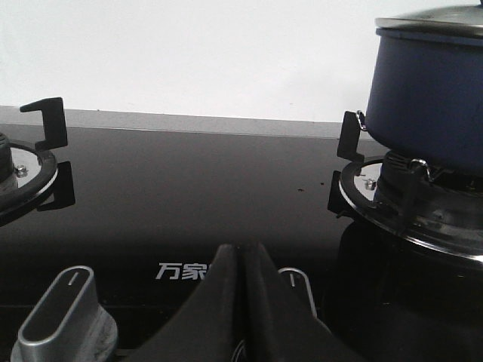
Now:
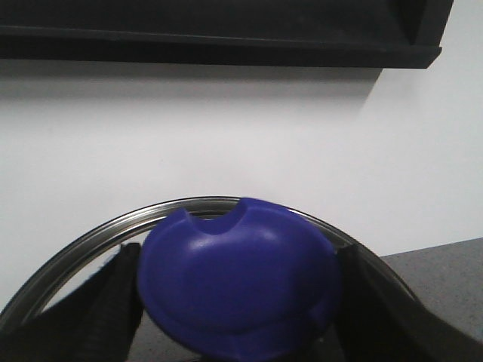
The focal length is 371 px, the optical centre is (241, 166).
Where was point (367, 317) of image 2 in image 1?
on the gripper
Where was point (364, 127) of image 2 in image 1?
out of view
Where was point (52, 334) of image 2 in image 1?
on the gripper
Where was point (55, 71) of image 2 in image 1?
out of view
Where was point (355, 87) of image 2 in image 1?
out of view
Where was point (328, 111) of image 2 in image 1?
out of view
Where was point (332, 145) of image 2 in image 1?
out of view
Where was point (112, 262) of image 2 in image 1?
on the gripper
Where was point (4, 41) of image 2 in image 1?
out of view
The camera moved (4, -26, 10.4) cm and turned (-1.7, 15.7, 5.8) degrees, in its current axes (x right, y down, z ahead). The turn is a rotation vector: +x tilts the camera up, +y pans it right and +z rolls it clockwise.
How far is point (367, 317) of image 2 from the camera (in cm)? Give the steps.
Match in image 1: it moves with the camera, so can't triangulate
Estimated depth ≈ 9.0 cm
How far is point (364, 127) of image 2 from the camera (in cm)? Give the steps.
Match in image 1: out of view, so can't triangulate
Estimated depth ≈ 48.1 cm
